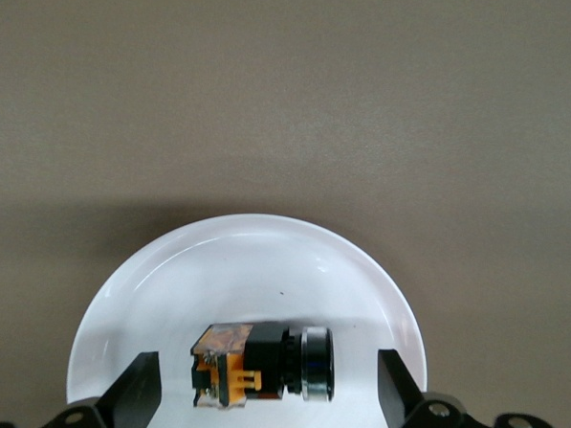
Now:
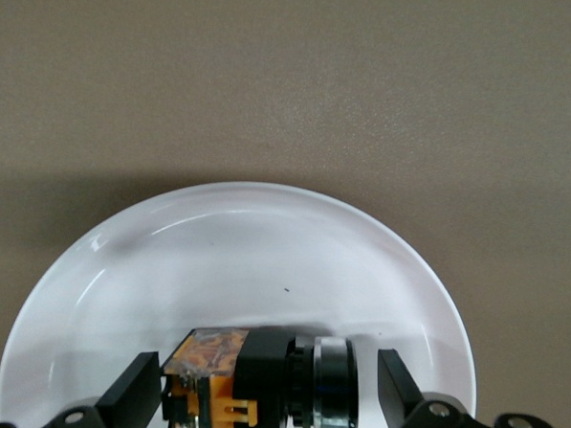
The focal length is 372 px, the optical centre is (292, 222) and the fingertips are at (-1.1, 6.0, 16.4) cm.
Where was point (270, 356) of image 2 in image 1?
[270, 341]
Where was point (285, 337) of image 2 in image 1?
[281, 328]
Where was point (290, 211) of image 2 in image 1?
[283, 234]
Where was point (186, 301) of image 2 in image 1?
[206, 302]
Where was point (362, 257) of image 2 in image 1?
[338, 267]
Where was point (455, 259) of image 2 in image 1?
[411, 267]
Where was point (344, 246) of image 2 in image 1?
[325, 259]
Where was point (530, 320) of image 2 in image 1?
[471, 313]
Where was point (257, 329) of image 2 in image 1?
[260, 323]
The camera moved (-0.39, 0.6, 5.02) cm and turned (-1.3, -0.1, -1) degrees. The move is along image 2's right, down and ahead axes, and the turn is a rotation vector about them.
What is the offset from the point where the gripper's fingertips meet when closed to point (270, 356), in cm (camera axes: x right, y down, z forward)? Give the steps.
Match in image 1: (270, 341)
Lens distortion: small
Corrected for the turn = (270, 341) rotated by (1.3, 0.1, 1) degrees = (269, 331)
Parallax in y = 331 - 356 = -25 px
Pixels from centre = 331 - 222 = 109 px
Depth = (focal length · move down - pixels from centre · move ahead) / parallax = (372 · 0.6 - 109 · 5.02) / (-25) = (223.2 - 547.18) / (-25) = -323.98 / (-25) = 13.0 cm
Right of the camera = (x - centre x) · depth / focal length = (270 - 292) · 13.0 / 372 = -0.8 cm
Down from the camera = (y - centre y) · depth / focal length = (356 - 222) · 13.0 / 372 = 4.7 cm
From the fingertips = (right, down, depth) - fingertips = (-0.8, 4.7, 13.0) - (-1.1, 6.0, 16.4) = (0.3, -1.3, -3.4) cm
Would the fingertips close on that exact spot? maybe
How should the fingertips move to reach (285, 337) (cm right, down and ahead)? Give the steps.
Match in image 1: (281, 328)
Lens distortion: small
Corrected for the turn = (281, 328) rotated by (1.3, 0.1, 1) degrees = (280, 319)
Parallax in y = 319 - 337 = -18 px
Pixels from centre = 319 - 222 = 97 px
Depth = (focal length · move down - pixels from centre · move ahead) / parallax = (372 · 0.6 - 97 · 5.02) / (-18) = (223.2 - 486.94) / (-18) = -263.74 / (-18) = 14.7 cm
Right of the camera = (x - centre x) · depth / focal length = (285 - 292) · 14.7 / 372 = -0.3 cm
Down from the camera = (y - centre y) · depth / focal length = (337 - 222) · 14.7 / 372 = 4.5 cm
From the fingertips = (right, down, depth) - fingertips = (-0.3, 4.5, 14.7) - (-1.1, 6.0, 16.4) = (0.8, -1.5, -1.7) cm
Would the fingertips close on that exact spot? maybe
